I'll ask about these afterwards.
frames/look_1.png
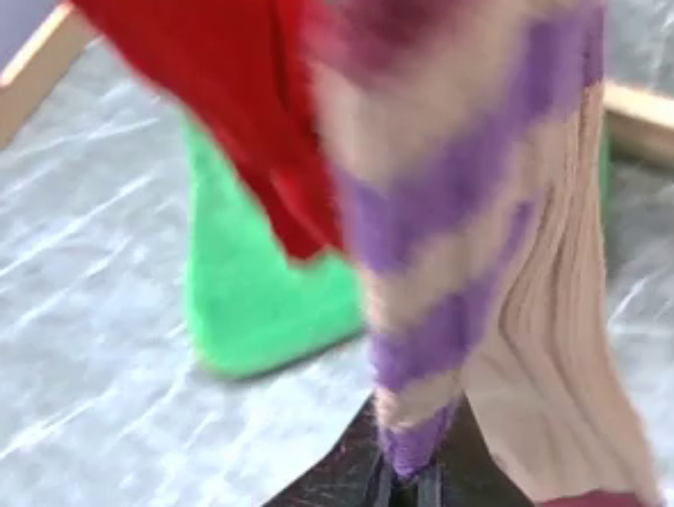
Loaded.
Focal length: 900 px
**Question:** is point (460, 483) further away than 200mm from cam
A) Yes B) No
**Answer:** B)

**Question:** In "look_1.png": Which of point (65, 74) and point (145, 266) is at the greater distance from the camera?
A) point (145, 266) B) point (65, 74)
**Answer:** B)

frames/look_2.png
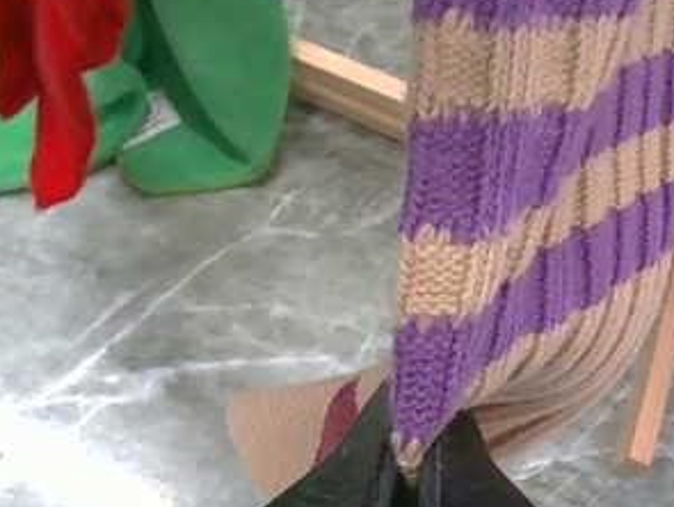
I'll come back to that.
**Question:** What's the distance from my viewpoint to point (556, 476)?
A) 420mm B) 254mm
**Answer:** A)

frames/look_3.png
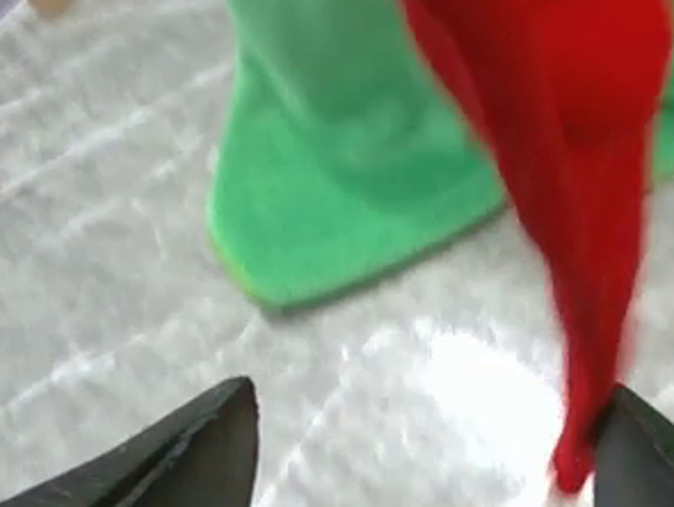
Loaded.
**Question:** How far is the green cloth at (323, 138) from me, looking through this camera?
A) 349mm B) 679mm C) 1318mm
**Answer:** A)

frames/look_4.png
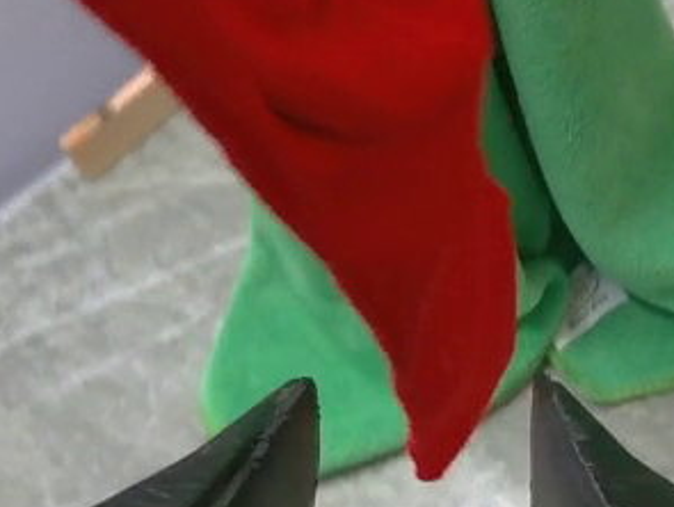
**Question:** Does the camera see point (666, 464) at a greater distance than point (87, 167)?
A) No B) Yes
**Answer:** A)

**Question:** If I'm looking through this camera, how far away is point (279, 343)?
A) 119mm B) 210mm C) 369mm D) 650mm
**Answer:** C)

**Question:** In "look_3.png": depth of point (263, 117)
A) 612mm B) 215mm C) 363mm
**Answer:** C)

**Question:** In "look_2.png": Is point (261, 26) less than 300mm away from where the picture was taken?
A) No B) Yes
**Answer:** A)

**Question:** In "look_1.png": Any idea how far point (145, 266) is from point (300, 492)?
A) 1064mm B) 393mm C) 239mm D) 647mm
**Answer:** B)

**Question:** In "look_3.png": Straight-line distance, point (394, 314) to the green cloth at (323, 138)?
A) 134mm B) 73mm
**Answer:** B)

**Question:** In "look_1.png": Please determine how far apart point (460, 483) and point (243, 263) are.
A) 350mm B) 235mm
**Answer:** A)

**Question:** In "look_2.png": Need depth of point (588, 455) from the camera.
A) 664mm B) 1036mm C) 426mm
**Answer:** C)

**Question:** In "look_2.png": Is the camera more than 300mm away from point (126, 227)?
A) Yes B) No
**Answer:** A)

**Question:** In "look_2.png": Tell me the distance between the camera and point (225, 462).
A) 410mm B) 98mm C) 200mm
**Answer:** A)

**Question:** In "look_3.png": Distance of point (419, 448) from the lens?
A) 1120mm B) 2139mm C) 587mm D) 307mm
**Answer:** D)

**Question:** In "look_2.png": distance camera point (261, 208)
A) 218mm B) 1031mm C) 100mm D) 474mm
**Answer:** D)

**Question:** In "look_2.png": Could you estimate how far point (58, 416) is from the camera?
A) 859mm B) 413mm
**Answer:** B)

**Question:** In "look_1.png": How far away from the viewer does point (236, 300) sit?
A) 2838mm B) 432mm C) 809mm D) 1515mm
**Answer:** B)

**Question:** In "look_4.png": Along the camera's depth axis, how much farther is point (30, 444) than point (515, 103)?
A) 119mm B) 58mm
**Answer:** A)

